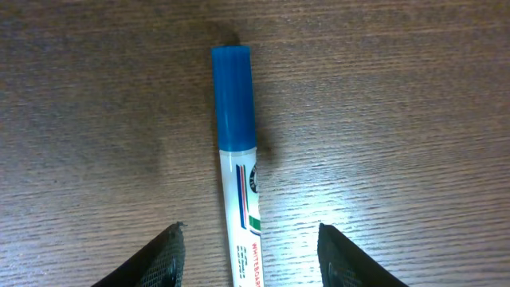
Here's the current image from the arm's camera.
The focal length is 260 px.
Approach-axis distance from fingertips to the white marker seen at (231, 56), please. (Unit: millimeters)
roughly 27 mm
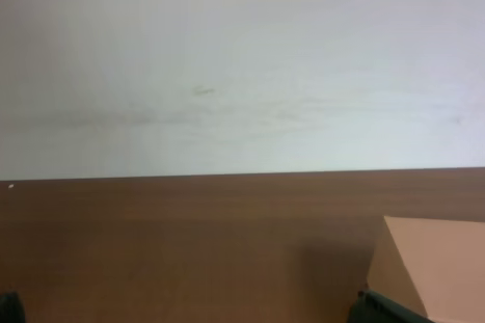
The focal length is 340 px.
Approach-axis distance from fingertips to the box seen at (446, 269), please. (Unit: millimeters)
roughly 166 mm
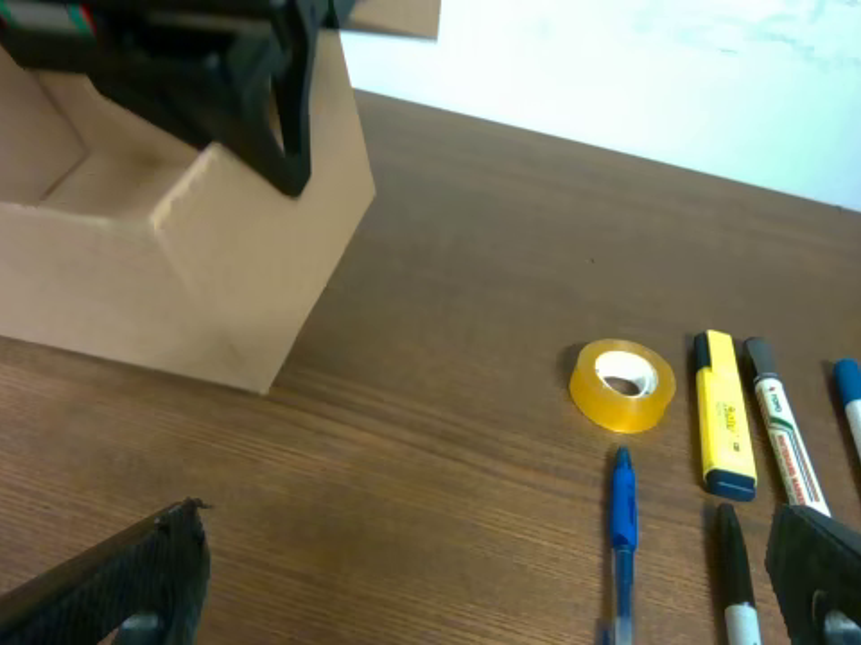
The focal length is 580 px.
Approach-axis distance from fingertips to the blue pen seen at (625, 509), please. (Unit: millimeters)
roughly 133 mm
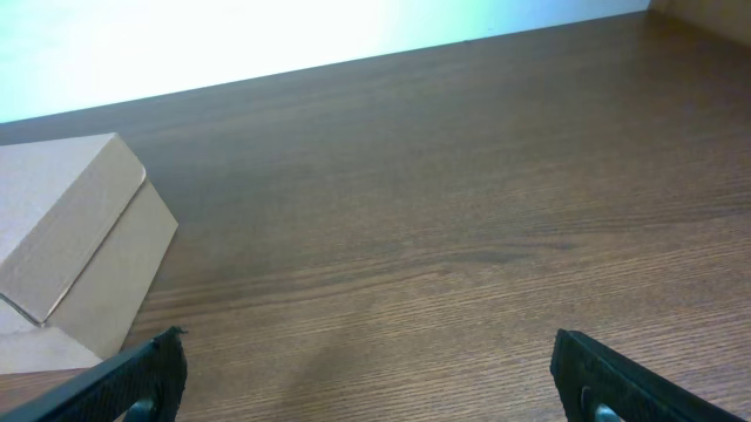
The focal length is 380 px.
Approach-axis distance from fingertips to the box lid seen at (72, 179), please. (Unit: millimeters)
roughly 150 mm
